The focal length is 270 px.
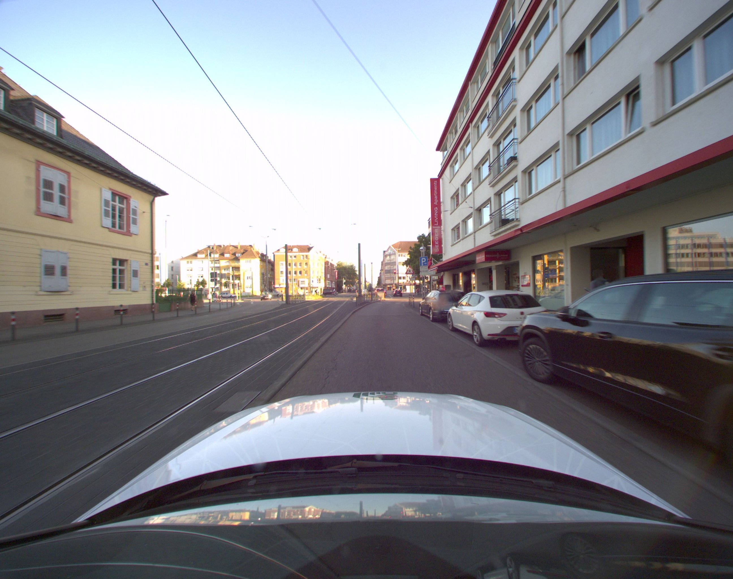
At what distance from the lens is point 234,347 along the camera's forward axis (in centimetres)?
717

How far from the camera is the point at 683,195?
6024 millimetres

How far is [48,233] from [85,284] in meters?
3.01

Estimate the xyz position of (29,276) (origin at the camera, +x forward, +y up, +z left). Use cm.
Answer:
(1286, 54, 1602)

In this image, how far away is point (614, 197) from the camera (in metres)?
6.01

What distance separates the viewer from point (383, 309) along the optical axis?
2046cm

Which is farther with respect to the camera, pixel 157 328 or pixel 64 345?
pixel 157 328

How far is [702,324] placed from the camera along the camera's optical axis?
231cm

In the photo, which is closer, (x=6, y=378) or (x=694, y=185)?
(x=6, y=378)

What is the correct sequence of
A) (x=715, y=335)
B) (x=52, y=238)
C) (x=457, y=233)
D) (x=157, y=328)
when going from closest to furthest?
(x=715, y=335) < (x=157, y=328) < (x=52, y=238) < (x=457, y=233)

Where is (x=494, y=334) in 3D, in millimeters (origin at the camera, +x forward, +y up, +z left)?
(6623, -1099, -2969)

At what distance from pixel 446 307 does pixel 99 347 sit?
459 inches

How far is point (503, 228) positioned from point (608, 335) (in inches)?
487

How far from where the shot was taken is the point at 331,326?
1096 centimetres

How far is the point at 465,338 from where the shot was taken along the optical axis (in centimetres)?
829

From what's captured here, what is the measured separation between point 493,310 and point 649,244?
14.0ft

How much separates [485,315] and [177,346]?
829cm

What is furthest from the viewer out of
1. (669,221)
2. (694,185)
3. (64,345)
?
(64,345)

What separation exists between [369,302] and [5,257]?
2349 centimetres

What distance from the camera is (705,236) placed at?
7349 mm

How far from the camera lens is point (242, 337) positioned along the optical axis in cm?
876

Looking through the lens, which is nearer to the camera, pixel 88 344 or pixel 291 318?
pixel 88 344

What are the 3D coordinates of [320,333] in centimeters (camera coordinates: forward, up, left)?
(921, -151, 171)
